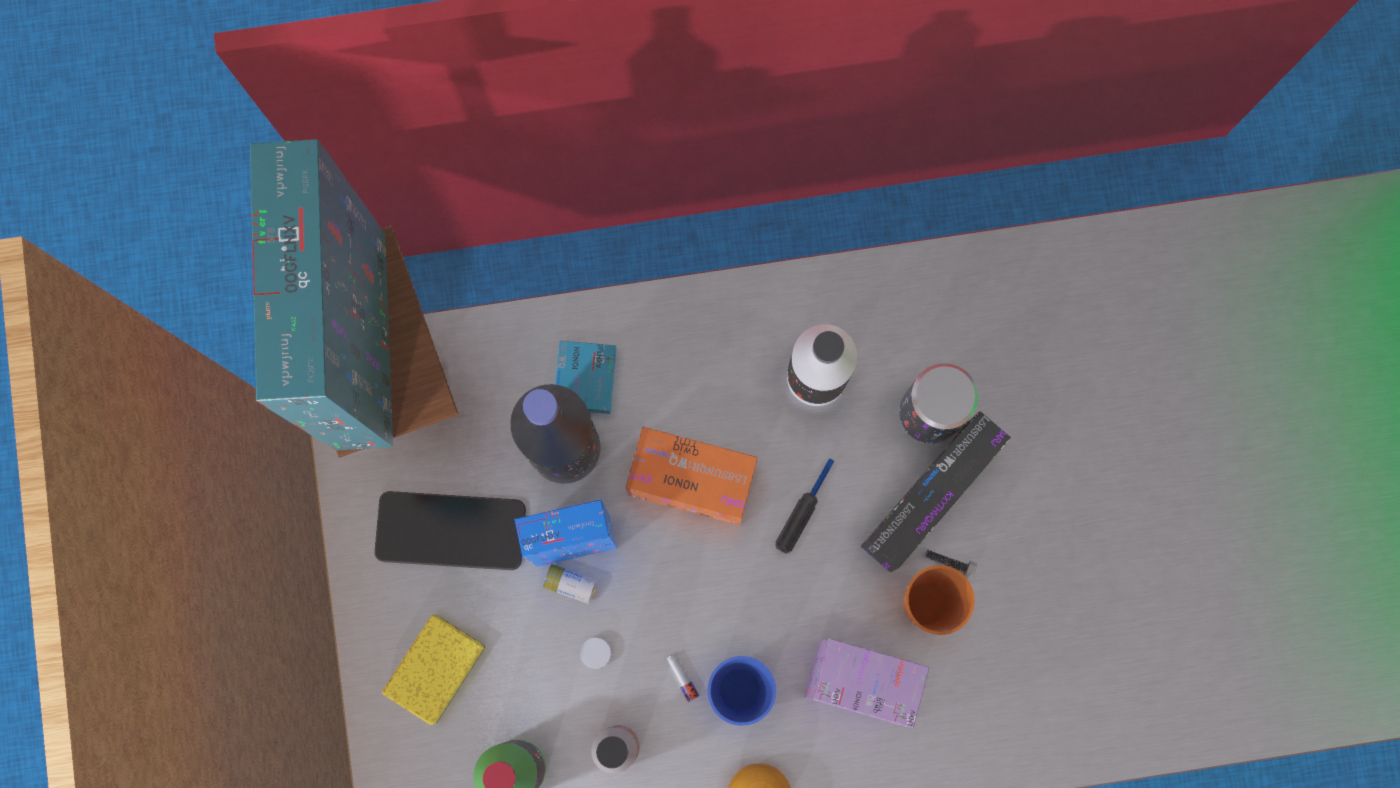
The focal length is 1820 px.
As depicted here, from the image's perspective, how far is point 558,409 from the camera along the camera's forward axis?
1.642 metres

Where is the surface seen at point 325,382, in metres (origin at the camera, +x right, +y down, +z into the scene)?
(-0.280, -0.009, 1.364)

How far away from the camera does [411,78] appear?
193.4 cm

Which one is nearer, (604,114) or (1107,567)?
(1107,567)

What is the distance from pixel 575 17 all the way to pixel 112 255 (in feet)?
3.723

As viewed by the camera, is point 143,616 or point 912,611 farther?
point 912,611

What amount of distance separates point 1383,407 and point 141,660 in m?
1.274

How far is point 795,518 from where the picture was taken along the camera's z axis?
188.3cm

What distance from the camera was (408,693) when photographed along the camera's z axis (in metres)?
1.842

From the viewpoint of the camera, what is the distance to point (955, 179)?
2.694 meters

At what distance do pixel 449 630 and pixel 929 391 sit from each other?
21.33 inches

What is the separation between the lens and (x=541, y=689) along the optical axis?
1874 millimetres

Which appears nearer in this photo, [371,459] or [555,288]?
[371,459]

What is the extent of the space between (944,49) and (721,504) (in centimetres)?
63.7

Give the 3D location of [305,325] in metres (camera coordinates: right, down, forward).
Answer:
(-0.297, -0.052, 1.370)

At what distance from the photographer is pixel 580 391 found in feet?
6.236

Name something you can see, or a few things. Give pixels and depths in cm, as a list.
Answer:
- screwdriver (801, 515): 188.3 cm
- box (588, 372): 190.4 cm

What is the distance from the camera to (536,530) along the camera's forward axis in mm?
1735
